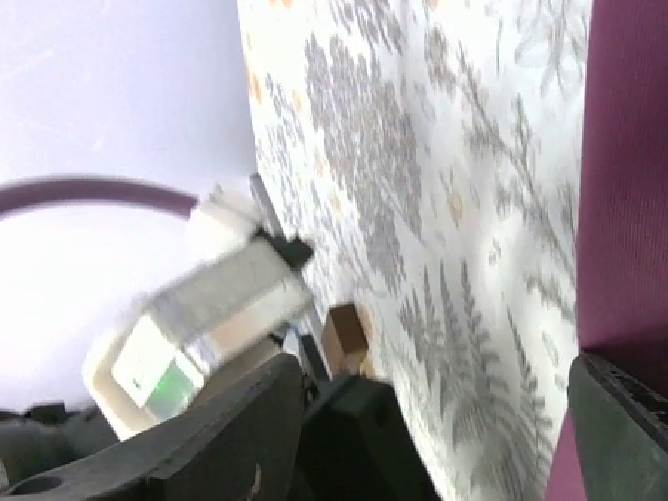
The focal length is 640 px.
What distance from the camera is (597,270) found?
0.122m

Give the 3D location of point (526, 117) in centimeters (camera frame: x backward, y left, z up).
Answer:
(-15.0, -4.6, 3.2)

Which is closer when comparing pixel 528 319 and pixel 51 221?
pixel 528 319

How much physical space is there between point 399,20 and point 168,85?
42.7 centimetres

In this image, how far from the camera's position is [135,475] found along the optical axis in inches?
3.20

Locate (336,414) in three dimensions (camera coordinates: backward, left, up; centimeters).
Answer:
(-20.1, -0.1, -5.1)

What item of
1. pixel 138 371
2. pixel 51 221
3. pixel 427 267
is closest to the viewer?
pixel 138 371

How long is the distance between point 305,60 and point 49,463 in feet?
0.742

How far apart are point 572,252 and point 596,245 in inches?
0.88

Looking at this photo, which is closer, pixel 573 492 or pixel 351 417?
pixel 573 492

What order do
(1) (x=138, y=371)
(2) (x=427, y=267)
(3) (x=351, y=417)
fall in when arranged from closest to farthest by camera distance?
(1) (x=138, y=371), (3) (x=351, y=417), (2) (x=427, y=267)

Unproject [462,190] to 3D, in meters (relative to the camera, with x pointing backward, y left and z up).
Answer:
(-0.194, -0.040, 0.018)

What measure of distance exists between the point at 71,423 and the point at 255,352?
12.7cm

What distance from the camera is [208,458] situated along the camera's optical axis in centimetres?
9.1

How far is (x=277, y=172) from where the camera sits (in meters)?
0.521

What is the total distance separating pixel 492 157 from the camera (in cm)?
17.1

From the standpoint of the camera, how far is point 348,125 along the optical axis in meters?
0.298

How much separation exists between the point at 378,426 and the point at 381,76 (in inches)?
5.01

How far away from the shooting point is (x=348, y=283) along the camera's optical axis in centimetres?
37.2

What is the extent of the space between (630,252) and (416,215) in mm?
127

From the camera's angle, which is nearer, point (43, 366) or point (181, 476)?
point (181, 476)

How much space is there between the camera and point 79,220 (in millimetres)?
662

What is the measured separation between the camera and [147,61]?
1.908 ft
